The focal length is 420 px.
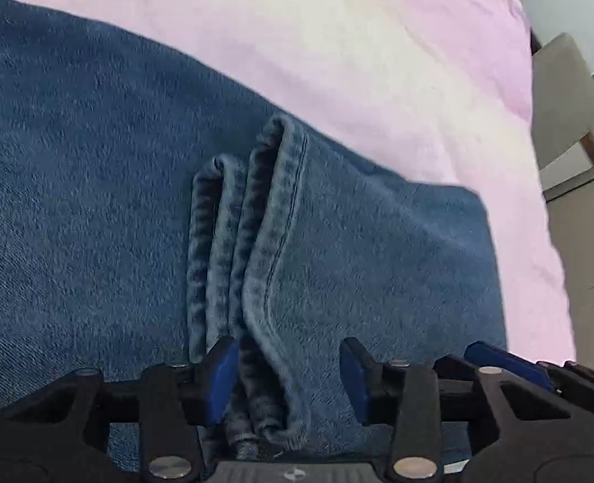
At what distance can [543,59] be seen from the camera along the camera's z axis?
81.5 centimetres

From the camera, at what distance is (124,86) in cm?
19.5

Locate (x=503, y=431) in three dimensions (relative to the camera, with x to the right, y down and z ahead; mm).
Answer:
(39, 36, 65)

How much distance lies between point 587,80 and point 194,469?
1.241 m

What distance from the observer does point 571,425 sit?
61mm

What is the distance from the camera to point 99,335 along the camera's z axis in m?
0.155

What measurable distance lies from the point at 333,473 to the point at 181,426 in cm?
3.1

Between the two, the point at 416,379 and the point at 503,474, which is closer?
the point at 503,474

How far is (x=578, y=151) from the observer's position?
1255 mm

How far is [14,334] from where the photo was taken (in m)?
0.131

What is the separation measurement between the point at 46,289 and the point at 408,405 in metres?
0.147

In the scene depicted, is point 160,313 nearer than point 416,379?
No

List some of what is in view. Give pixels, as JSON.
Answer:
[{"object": "hems", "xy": [252, 264]}]

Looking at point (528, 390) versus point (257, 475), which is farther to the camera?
point (528, 390)

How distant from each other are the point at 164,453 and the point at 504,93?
0.773 meters

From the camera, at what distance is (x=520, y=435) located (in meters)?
0.062

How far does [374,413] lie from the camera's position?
96 mm

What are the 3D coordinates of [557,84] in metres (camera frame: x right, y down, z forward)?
(0.678, -0.411, 0.865)
